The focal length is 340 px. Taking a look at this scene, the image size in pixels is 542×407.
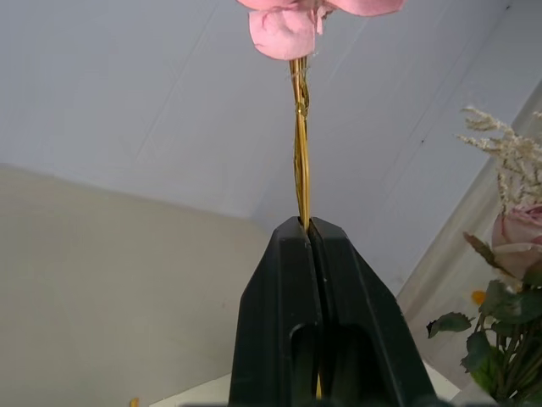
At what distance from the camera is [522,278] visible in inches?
6.54

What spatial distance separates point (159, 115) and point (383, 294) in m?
0.59

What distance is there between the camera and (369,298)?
64 mm

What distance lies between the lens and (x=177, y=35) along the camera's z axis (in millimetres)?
536

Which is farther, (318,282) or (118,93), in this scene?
(118,93)

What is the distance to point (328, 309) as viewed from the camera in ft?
0.21

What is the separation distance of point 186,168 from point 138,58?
9.21 inches

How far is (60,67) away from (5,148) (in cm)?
13.3

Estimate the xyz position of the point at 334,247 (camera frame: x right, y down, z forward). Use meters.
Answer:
(0.014, 0.009, 0.075)

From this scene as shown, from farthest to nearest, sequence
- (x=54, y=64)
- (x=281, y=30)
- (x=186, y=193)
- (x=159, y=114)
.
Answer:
(x=186, y=193), (x=159, y=114), (x=54, y=64), (x=281, y=30)

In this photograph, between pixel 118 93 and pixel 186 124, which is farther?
pixel 186 124

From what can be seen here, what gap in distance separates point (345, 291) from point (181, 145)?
0.63m

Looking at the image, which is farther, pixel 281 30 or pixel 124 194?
pixel 124 194

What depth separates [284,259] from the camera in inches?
2.80

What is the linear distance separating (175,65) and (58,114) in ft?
0.65

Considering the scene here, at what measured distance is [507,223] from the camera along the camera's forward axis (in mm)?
167

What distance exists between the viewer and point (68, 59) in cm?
44.7

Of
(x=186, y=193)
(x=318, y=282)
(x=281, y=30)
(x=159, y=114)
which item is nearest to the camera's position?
(x=318, y=282)

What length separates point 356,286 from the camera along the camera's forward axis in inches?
2.60

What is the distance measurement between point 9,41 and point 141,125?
205 millimetres

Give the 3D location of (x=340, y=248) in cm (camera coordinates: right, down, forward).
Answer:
(1.5, 1.0, 7.5)

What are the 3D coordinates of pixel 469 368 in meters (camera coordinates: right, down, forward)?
(0.116, 0.096, 0.194)

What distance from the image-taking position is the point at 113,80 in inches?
19.74
